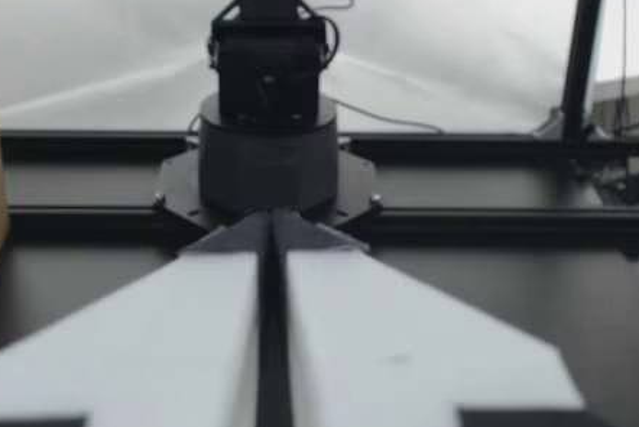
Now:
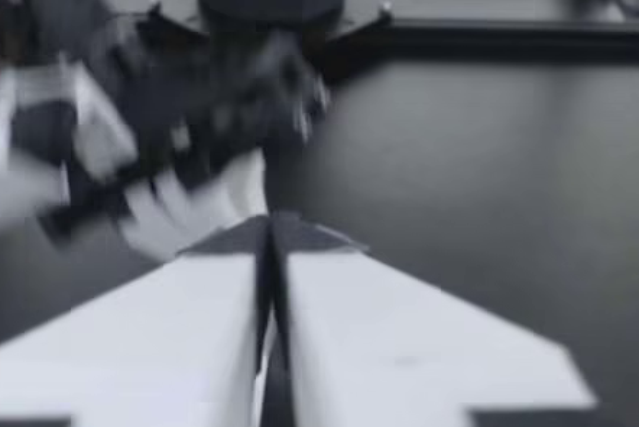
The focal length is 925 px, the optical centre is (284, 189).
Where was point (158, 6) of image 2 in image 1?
[162, 200]
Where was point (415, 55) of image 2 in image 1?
[405, 243]
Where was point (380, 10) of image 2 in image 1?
[371, 201]
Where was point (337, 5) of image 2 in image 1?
[331, 195]
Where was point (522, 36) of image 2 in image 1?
[505, 223]
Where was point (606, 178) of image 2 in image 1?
[588, 365]
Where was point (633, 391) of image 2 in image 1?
out of view
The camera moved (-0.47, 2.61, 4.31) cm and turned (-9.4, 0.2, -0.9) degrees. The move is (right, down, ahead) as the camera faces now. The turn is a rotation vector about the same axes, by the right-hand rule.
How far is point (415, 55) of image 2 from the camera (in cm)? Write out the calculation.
Same point in image 1: (405, 243)
Lens distortion: small
Without the rotation = (405, 243) rotated by (9.4, -0.2, 0.9) degrees = (402, 93)
Parallax in y = 93 - 55 = 38 px
Pixels from centre = 93 - 189 = -96 px
Depth = (focal length · move down - pixels from centre · move ahead) / parallax = (925 · 2.61 - (-96) · 4.31) / 38 = (2414.25 - (-413.76)) / 38 = 2828.01 / 38 = 74.4 cm
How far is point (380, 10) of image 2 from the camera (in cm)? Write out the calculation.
Same point in image 1: (371, 201)
Lens distortion: small
Without the rotation = (371, 201) rotated by (9.4, -0.2, 0.9) degrees = (370, 50)
Parallax in y = 50 - 10 = 40 px
Pixels from centre = 50 - 189 = -139 px
Depth = (focal length · move down - pixels from centre · move ahead) / parallax = (925 · 2.61 - (-139) · 4.31) / 40 = (2414.25 - (-599.09)) / 40 = 3013.34 / 40 = 75.3 cm
